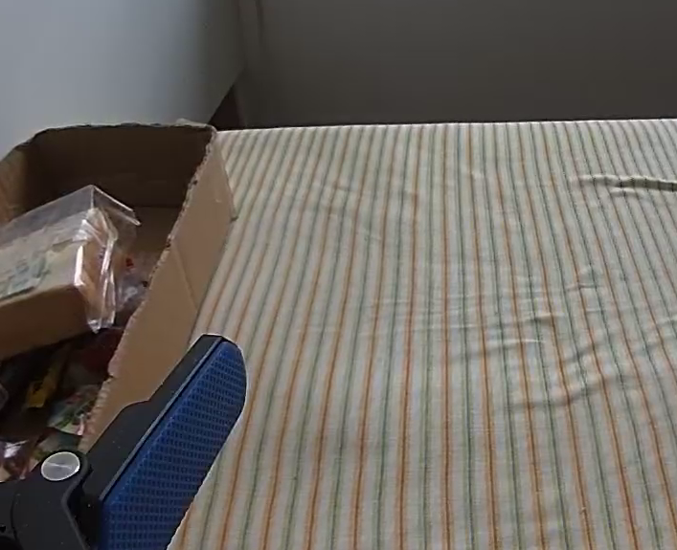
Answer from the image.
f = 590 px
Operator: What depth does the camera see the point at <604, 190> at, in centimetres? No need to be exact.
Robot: 36 centimetres.
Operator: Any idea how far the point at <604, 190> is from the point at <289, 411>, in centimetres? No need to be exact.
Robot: 25 centimetres.
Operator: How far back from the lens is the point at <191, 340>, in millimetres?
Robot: 317 millimetres.
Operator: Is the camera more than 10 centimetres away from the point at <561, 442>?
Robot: Yes.
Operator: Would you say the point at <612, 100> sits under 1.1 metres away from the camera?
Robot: Yes.
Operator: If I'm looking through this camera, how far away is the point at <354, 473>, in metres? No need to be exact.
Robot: 0.25 metres.
